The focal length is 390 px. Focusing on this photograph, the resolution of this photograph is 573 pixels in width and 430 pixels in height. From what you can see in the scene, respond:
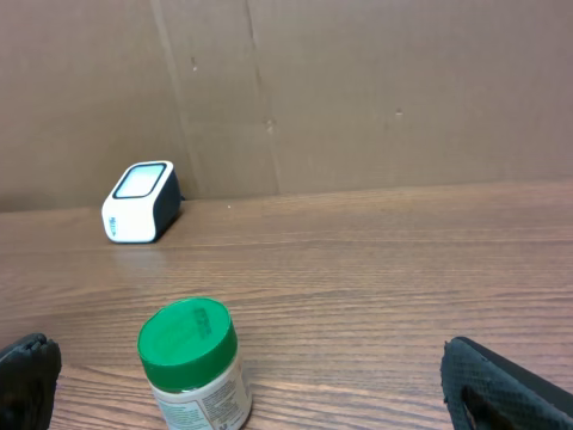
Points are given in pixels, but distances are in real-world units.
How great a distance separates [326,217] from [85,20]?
0.49 meters

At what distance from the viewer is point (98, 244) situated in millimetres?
590

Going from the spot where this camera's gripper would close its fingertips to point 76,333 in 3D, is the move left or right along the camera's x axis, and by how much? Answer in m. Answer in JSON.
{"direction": "left", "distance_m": 0.219}

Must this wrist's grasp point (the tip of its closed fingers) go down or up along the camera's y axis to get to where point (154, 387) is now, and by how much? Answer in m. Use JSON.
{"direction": "down", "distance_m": 0.081}

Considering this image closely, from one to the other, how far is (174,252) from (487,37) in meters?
0.50

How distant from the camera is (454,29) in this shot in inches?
20.10

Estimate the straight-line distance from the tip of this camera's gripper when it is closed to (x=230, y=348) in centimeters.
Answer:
17.3

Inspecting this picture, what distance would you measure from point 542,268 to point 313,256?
0.23m

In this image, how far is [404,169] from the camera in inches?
23.85

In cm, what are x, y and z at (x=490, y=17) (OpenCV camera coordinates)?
(25.3, -24.7, 49.8)

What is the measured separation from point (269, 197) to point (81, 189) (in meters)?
0.39

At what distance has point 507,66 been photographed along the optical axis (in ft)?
1.70

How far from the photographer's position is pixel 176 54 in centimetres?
58.7

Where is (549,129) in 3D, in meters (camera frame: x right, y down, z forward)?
(0.355, -0.115, 0.546)

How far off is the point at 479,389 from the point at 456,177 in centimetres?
56.3

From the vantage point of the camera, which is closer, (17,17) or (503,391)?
(503,391)

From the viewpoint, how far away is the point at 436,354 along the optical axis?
0.32 meters

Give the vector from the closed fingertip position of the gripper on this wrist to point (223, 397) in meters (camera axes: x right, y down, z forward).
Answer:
(-0.035, 0.087, 0.161)

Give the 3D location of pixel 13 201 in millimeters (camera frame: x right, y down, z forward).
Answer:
(-593, -30, 794)

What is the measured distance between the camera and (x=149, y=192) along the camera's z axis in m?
0.56

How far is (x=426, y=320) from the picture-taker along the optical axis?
357 mm

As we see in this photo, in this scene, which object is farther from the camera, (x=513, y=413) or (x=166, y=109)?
(x=166, y=109)

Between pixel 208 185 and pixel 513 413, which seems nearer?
pixel 513 413

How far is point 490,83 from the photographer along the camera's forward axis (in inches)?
20.97

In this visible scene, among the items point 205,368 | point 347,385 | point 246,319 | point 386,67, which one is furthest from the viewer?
point 386,67

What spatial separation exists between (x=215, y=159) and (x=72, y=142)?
28.6 cm

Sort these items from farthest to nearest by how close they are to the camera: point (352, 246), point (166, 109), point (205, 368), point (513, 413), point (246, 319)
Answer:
point (166, 109)
point (352, 246)
point (246, 319)
point (205, 368)
point (513, 413)
